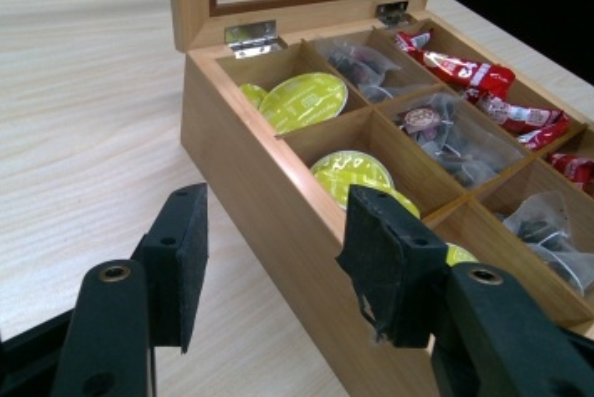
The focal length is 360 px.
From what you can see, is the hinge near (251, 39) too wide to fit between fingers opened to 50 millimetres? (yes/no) no
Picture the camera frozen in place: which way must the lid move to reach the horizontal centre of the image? right
